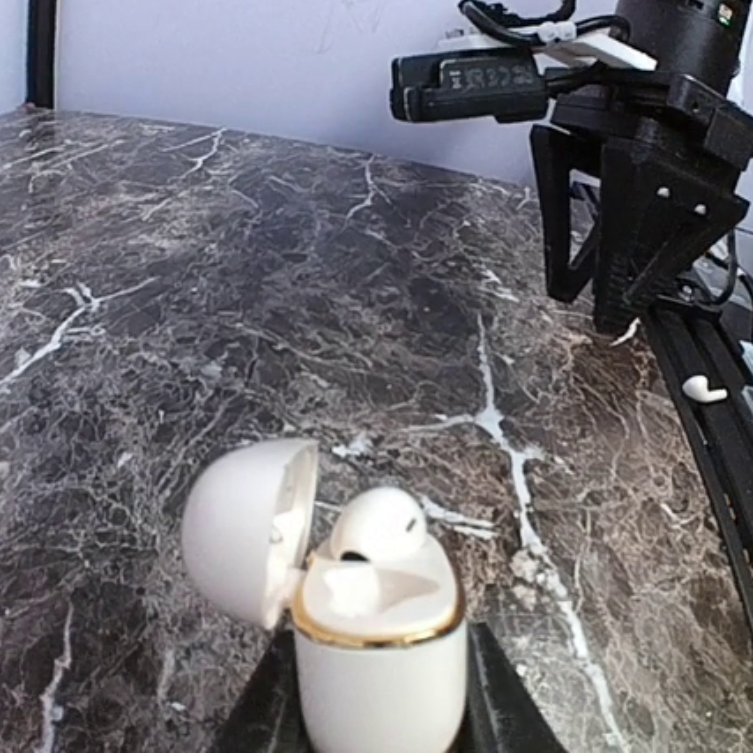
(1) In the wrist view, how should the gripper be shifted to sit in line with the cream charging case near (378, 625)?
A. 0.1 cm to the left, then 3.0 cm down B. 0.1 cm to the left, then 3.0 cm up
Solution: B. 0.1 cm to the left, then 3.0 cm up
(2) What is the vertical displacement of the white seated earbud near (381, 524) from the gripper axis in the gripper's frame?
A. 2.9 cm up B. 2.9 cm down
Solution: A. 2.9 cm up
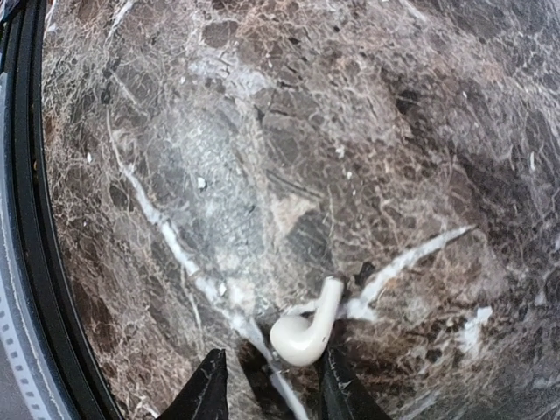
(3) In the wrist view, how should the gripper be shifted to sit in line with the cream earbud near (298, 340), in centimetres?
Solution: 0.8 cm to the right, then 1.0 cm up
